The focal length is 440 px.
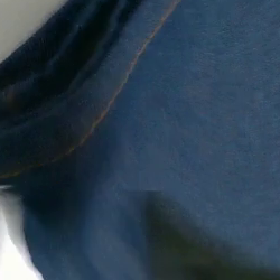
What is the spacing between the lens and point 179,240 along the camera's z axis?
0.324ft

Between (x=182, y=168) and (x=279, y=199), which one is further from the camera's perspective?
(x=279, y=199)

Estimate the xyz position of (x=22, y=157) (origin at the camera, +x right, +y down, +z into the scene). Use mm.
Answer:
(-50, 7, 181)

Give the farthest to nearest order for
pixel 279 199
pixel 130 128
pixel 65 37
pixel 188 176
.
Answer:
pixel 279 199, pixel 188 176, pixel 130 128, pixel 65 37

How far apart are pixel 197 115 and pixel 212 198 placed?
2.07 inches

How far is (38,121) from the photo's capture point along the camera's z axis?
0.174 meters

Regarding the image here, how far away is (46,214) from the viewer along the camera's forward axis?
198mm

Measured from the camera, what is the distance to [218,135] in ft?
0.692

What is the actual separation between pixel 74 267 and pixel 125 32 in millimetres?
114

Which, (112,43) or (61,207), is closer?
(112,43)

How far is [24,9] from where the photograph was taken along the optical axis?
0.167m

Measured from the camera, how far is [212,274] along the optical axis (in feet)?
0.258

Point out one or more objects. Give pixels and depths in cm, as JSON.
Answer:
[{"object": "hem cloth", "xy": [214, 78], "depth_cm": 19.3}]

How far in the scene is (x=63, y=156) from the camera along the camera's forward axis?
0.185 meters

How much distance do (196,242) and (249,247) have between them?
7.04 inches

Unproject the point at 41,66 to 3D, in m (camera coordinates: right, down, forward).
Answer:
(-0.039, -0.029, 0.169)

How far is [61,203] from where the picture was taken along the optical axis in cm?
19.4

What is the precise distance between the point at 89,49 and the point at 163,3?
3.2cm
